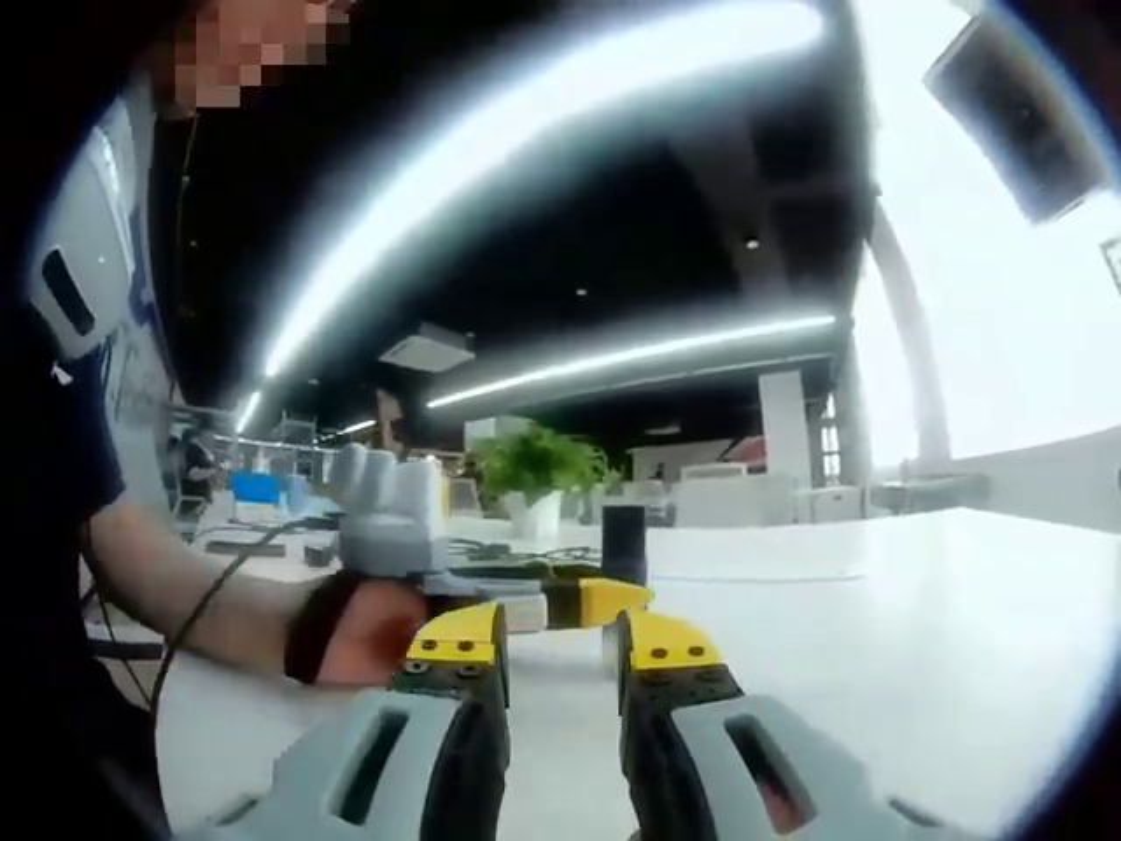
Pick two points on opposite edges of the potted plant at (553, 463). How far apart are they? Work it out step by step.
Real size ≈ 27.6 cm
Opposite edges: (501, 502), (583, 442)
Size in the image = √((583 - 501)² + (502 - 442)²) = 102 px
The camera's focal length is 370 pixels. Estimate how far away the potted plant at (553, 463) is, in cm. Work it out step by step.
Distance = focal length × real size / size in the image = 370 × 27.6 / 102 = 100.1 cm
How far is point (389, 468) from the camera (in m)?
0.185
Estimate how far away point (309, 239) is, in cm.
203.1
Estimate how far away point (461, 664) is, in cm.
6.6
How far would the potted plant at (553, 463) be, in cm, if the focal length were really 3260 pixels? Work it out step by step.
Distance = focal length × real size / size in the image = 3260 × 27.6 / 102 = 882.1 cm
